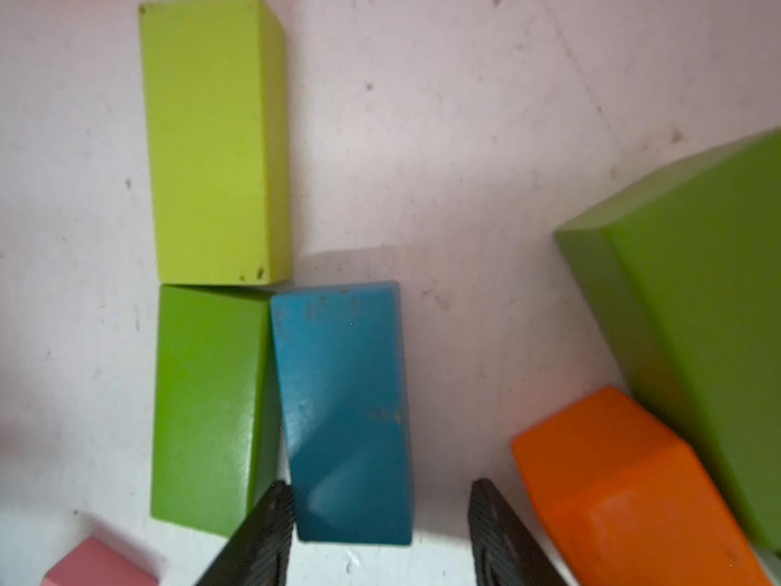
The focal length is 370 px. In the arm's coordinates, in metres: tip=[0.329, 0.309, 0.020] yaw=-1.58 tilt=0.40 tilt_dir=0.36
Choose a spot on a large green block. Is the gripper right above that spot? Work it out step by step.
Large green block: pixel (764, 333)
Going straight down, the gripper lands at: (387, 500)
Offset right in the picture ≈ 0.065 m
Offset up in the picture ≈ 0.049 m
Picture right, in the arm's axes = (cos(yaw), sin(yaw)) = (cos(-1.58), sin(-1.58)) = (-0.009, -1.000)
Picture up, in the arm's axes = (-sin(yaw), cos(yaw)) = (1.000, -0.009)
Move = offset right * picture right + offset up * picture up = 0.065 * (-0.009, -1.000) + 0.049 * (1.000, -0.009) = (0.048, -0.065) m
Goal = tip + move = (0.329, 0.309) + (0.048, -0.065) = (0.377, 0.244) m
Length of the move = sqrt(0.048^2 + (-0.065)^2) = 0.081 m
Lined up (within 0.02 m)? 0.081 >= 0.02, so no
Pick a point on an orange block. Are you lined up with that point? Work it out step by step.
Orange block: pixel (634, 504)
Going straight down, the gripper lands at: (387, 500)
Offset right in the picture ≈ 0.048 m
Offset up in the picture ≈ 0.018 m
Picture right, in the arm's axes = (cos(yaw), sin(yaw)) = (cos(-1.58), sin(-1.58)) = (-0.009, -1.000)
Picture up, in the arm's axes = (-sin(yaw), cos(yaw)) = (1.000, -0.009)
Move = offset right * picture right + offset up * picture up = 0.048 * (-0.009, -1.000) + 0.018 * (1.000, -0.009) = (0.018, -0.048) m
Goal = tip + move = (0.329, 0.309) + (0.018, -0.048) = (0.347, 0.261) m
Length of the move = sqrt(0.018^2 + (-0.048)^2) = 0.051 m
Lined up (within 0.02 m)? 0.051 >= 0.02, so no
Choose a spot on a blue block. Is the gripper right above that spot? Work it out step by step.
Blue block: pixel (343, 411)
Going straight down, the gripper lands at: (387, 500)
Offset right in the picture ≈ -0.009 m
Offset up in the picture ≈ 0.024 m
Picture right, in the arm's axes = (cos(yaw), sin(yaw)) = (cos(-1.58), sin(-1.58)) = (-0.009, -1.000)
Picture up, in the arm's axes = (-sin(yaw), cos(yaw)) = (1.000, -0.009)
Move = offset right * picture right + offset up * picture up = -0.009 * (-0.009, -1.000) + 0.024 * (1.000, -0.009) = (0.024, 0.009) m
Goal = tip + move = (0.329, 0.309) + (0.024, 0.009) = (0.353, 0.318) m
Length of the move = sqrt(0.024^2 + 0.009^2) = 0.026 m
Lined up (within 0.02 m)? 0.026 >= 0.02, so no
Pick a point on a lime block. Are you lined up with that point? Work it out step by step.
Lime block: pixel (218, 139)
Going straight down, the gripper lands at: (387, 500)
Offset right in the picture ≈ -0.038 m
Offset up in the picture ≈ 0.083 m
Picture right, in the arm's axes = (cos(yaw), sin(yaw)) = (cos(-1.58), sin(-1.58)) = (-0.009, -1.000)
Picture up, in the arm's axes = (-sin(yaw), cos(yaw)) = (1.000, -0.009)
Move = offset right * picture right + offset up * picture up = -0.038 * (-0.009, -1.000) + 0.083 * (1.000, -0.009) = (0.083, 0.037) m
Goal = tip + move = (0.329, 0.309) + (0.083, 0.037) = (0.412, 0.346) m
Length of the move = sqrt(0.083^2 + 0.037^2) = 0.091 m
Lined up (within 0.02 m)? 0.091 >= 0.02, so no
